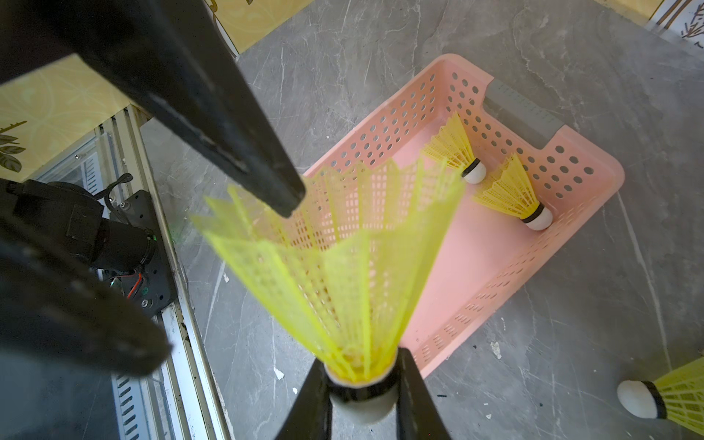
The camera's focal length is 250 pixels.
How long would a straight line from the pink perforated plastic storage box at (492, 254) to the shuttlecock at (448, 147) be in inches? Round it.
=> 5 inches
camera to the pink perforated plastic storage box distance pls
(Unit: inches) Round it.
=> 11 inches
